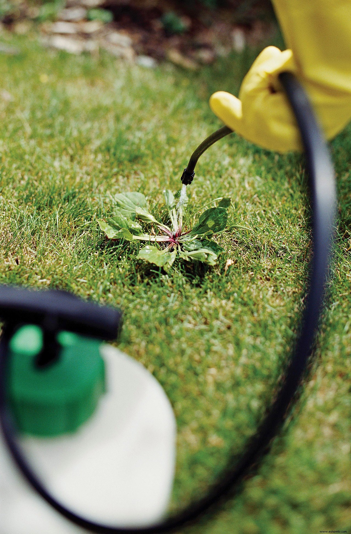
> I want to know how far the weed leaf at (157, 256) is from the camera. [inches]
37.3
